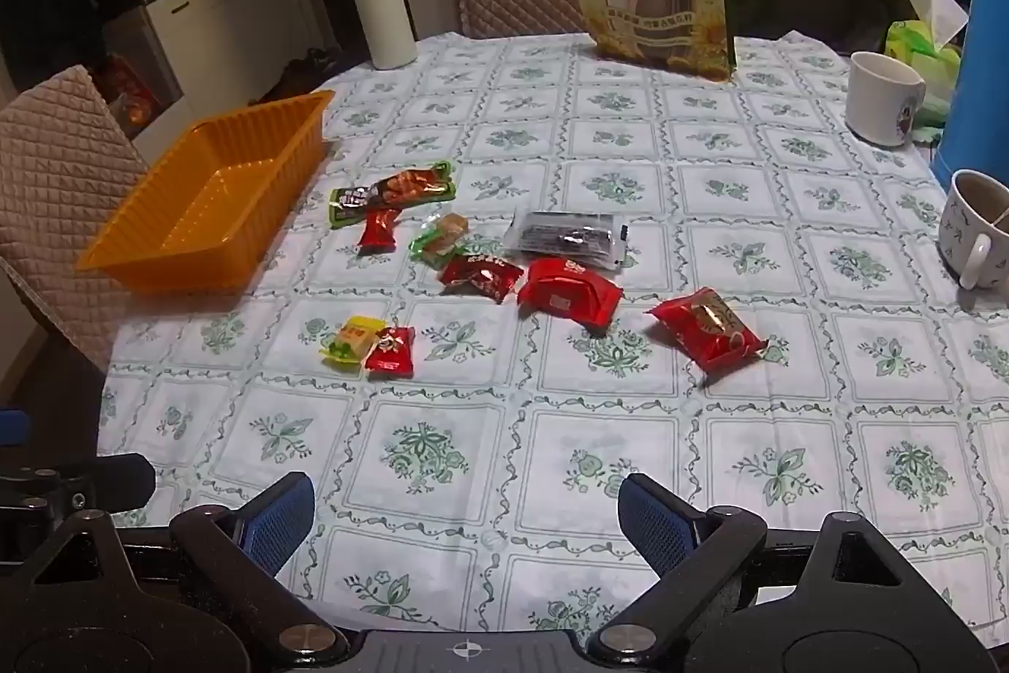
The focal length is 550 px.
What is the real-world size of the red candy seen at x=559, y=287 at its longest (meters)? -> 0.061 m
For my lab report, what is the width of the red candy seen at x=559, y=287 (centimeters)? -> 3.5 cm
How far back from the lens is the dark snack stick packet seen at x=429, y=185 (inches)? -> 18.4 in
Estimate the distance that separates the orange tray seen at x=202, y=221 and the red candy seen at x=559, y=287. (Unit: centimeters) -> 42.0 cm
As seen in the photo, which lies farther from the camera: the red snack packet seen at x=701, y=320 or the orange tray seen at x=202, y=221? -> the orange tray
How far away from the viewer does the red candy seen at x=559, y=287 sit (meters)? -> 0.350 m
